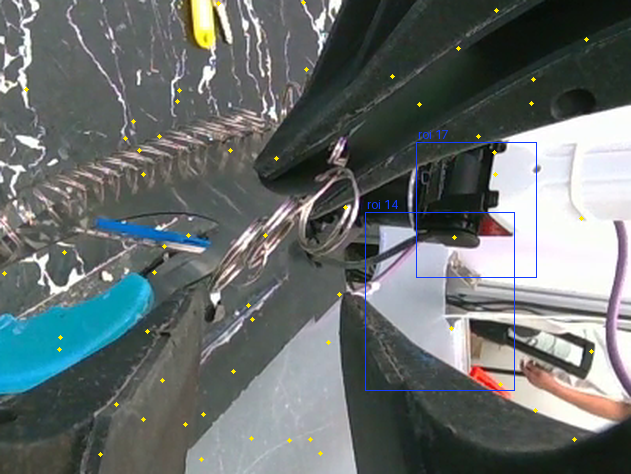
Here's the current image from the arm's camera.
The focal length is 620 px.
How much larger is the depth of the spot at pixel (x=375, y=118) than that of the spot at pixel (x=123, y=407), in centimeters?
9.9 cm
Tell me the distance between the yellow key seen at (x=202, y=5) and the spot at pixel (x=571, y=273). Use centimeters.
64.4 cm
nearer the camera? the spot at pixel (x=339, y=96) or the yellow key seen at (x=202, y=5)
the spot at pixel (x=339, y=96)
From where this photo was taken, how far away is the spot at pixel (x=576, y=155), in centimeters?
46.3 cm
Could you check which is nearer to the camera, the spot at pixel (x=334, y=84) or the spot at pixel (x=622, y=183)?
the spot at pixel (x=334, y=84)
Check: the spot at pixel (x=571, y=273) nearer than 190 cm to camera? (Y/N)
Y
